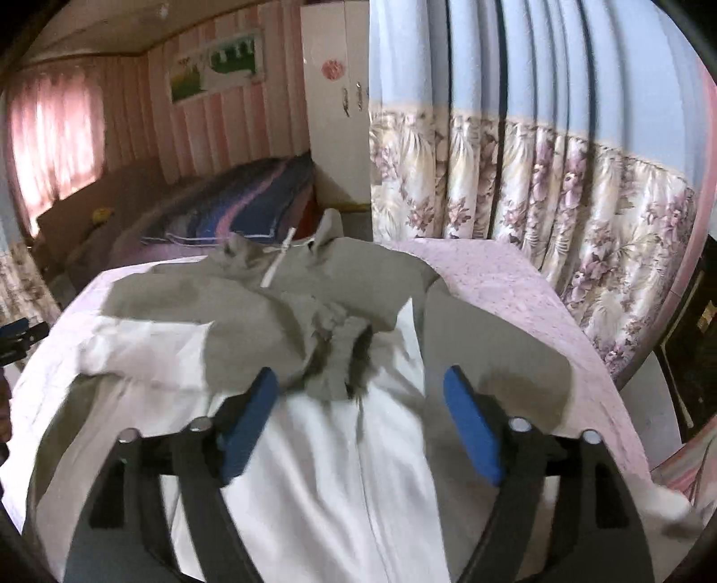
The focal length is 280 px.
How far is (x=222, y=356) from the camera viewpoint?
0.743ft

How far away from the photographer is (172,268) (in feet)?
1.187

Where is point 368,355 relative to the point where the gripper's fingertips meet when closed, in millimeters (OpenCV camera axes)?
(8, 19, 119)

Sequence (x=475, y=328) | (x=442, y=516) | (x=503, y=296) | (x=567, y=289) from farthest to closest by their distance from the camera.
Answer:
(x=567, y=289), (x=503, y=296), (x=475, y=328), (x=442, y=516)

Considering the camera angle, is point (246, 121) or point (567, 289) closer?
point (567, 289)

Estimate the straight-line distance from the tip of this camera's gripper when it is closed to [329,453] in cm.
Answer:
9.9

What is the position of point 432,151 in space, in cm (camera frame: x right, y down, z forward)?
(12.1, -23.5, 39.8)

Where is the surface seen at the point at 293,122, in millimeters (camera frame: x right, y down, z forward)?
(-732, -1917, 2576)

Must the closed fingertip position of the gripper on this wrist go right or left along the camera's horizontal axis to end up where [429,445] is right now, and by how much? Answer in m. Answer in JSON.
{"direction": "right", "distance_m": 0.046}

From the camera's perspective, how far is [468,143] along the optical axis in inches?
14.85

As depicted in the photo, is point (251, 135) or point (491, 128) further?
point (251, 135)

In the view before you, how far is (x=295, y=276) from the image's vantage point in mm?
356

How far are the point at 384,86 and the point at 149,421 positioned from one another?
1.919ft

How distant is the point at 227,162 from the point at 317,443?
3494mm

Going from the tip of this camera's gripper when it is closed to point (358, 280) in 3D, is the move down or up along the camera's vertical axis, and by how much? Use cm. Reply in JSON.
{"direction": "up", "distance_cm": 5.3}

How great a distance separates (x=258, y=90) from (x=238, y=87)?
260 mm

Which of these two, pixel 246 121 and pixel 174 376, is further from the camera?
pixel 246 121

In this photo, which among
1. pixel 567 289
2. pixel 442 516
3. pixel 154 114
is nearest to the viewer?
pixel 442 516

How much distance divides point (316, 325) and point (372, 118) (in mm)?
408

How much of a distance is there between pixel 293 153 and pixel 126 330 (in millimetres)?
3058

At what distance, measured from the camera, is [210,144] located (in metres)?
2.623

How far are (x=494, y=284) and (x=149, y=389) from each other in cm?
46.2

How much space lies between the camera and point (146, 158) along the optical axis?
239.5 centimetres

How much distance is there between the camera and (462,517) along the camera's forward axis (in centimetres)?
11.6

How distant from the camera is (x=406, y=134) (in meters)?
0.383

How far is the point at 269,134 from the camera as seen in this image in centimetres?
264.7

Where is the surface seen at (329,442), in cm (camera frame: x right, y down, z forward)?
(-2.3, 11.3, 18.8)
